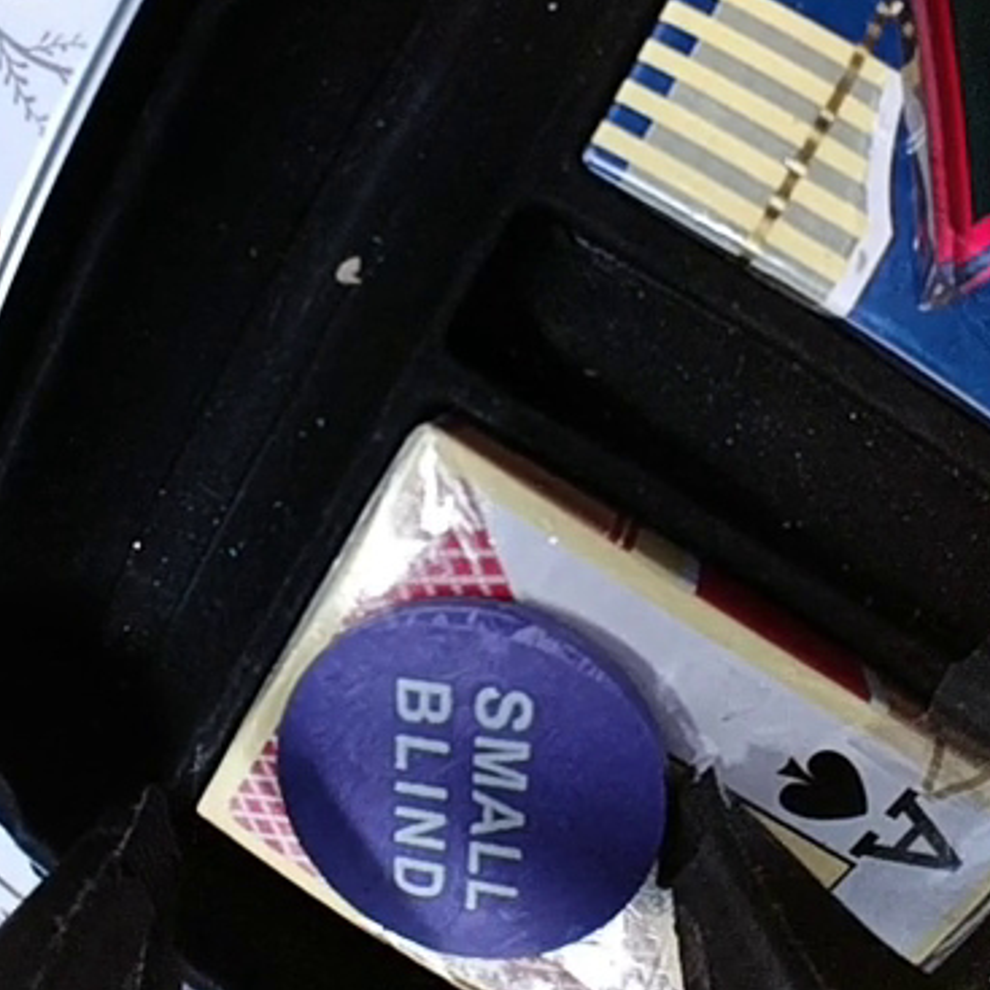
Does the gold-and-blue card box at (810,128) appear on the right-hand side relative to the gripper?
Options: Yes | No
Yes
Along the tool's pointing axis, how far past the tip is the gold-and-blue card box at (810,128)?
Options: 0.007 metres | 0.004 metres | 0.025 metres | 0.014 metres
0.025 metres
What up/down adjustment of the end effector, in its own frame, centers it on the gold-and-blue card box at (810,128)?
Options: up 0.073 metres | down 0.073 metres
up 0.073 metres
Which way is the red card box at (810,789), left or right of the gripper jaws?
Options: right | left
right
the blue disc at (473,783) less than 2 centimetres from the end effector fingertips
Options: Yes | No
Yes
